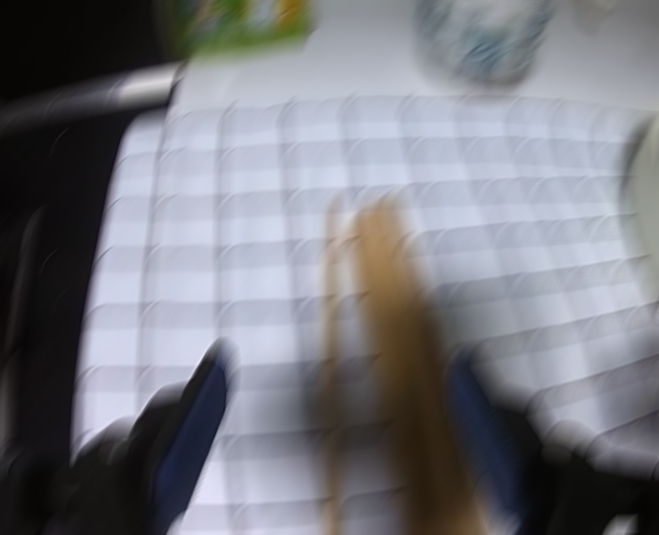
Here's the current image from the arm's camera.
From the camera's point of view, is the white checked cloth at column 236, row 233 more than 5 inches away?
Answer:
yes
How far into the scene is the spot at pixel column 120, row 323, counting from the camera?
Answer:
9.4 inches
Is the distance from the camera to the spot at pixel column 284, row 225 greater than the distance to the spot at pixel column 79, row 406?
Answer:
yes
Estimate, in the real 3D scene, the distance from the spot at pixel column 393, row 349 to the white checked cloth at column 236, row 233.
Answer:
4.9 inches
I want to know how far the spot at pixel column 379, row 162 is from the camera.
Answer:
12.3 inches
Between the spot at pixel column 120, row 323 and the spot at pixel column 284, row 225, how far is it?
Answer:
4.9 inches
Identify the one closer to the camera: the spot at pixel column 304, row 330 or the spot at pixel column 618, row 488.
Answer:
the spot at pixel column 618, row 488
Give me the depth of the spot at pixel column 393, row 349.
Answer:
9.8 inches
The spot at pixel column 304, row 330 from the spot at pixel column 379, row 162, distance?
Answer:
5.5 inches
